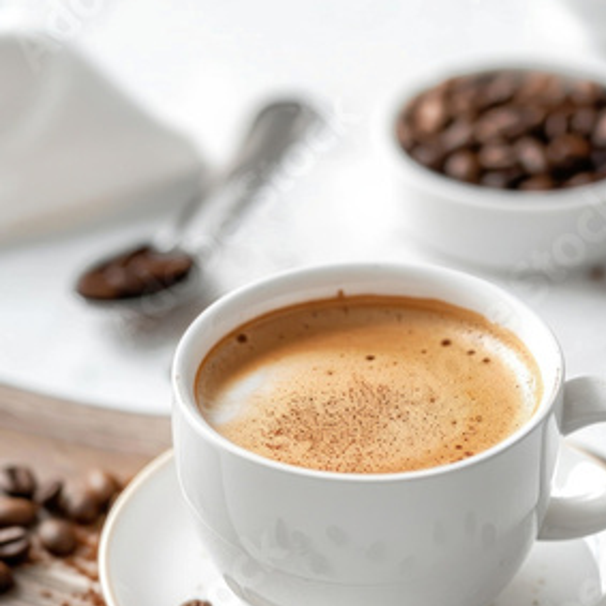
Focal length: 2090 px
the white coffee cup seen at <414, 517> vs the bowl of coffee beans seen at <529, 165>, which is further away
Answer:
bowl of coffee beans
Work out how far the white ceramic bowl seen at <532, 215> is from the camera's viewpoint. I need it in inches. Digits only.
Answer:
27.6
